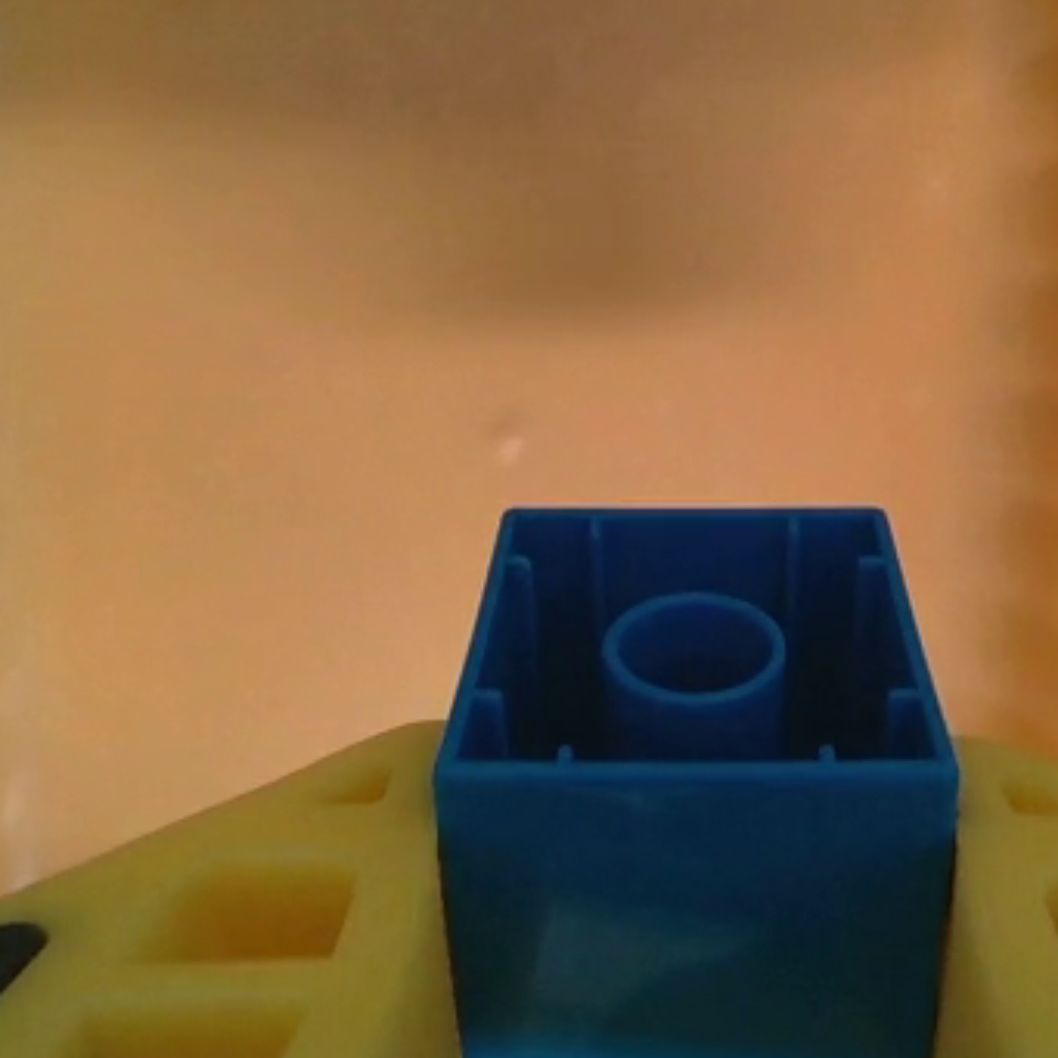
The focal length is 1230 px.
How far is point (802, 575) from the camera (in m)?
0.101
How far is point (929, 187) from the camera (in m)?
0.166
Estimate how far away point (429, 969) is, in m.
0.062
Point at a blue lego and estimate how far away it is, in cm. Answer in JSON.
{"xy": [699, 767], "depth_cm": 7.3}
